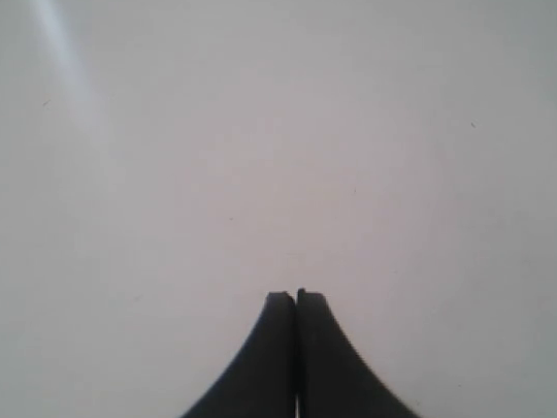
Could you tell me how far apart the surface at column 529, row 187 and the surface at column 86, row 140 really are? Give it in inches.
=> about 12.8 in
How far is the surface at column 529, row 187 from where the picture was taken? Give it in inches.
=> about 13.2 in
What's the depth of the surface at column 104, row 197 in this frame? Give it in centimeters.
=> about 35.1 cm
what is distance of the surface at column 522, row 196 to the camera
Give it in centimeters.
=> about 32.9 cm
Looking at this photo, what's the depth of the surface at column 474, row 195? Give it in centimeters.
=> about 33.2 cm
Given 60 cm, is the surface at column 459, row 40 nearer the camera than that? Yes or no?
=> yes
